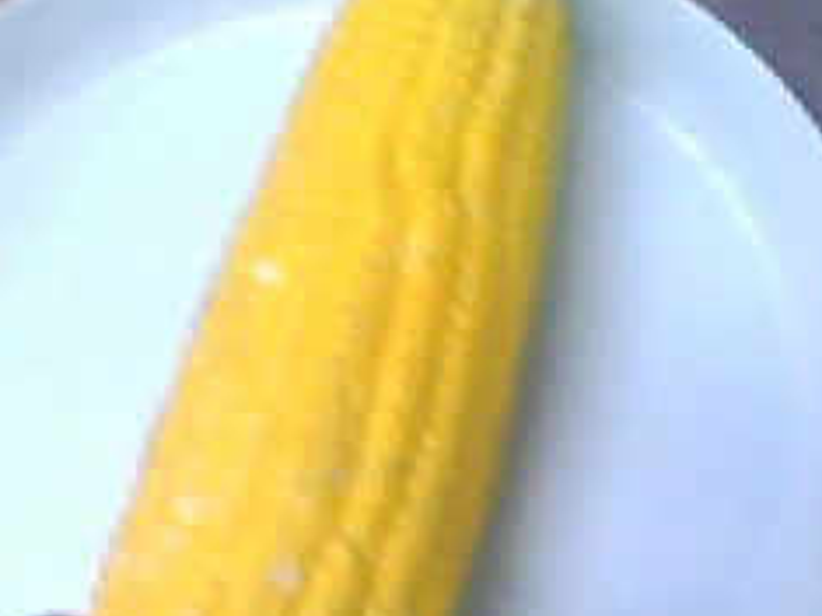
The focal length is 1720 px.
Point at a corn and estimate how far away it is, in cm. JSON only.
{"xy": [358, 411], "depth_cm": 23.5}
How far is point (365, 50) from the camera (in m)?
0.256
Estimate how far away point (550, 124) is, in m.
0.261
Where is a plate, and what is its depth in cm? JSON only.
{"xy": [704, 372], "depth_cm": 27.8}
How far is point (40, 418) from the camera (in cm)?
28.4
